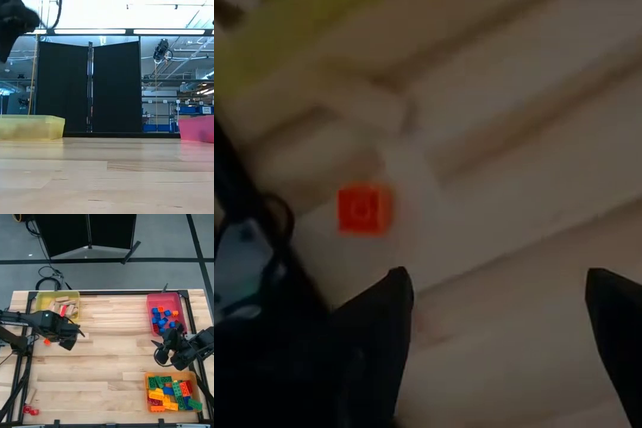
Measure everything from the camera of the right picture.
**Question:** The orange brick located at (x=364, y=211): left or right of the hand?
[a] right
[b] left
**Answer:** [b] left

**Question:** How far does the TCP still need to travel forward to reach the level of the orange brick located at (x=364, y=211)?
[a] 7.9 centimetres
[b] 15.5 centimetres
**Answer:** [b] 15.5 centimetres

